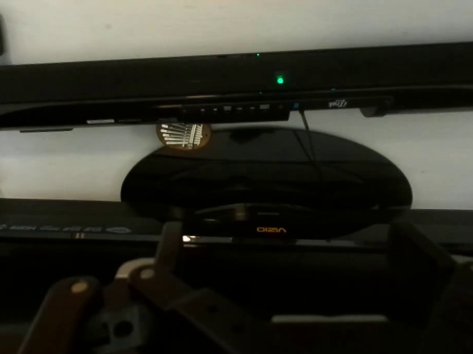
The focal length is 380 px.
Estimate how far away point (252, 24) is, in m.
0.431
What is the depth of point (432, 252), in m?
0.128
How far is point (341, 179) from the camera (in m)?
0.510
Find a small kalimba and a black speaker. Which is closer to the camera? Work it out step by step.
Small kalimba: pixel (184, 135), depth ~ 46.5 cm
Black speaker: pixel (89, 90), depth ~ 40.9 cm
Depths: 40.9 < 46.5
Closer to the camera: black speaker
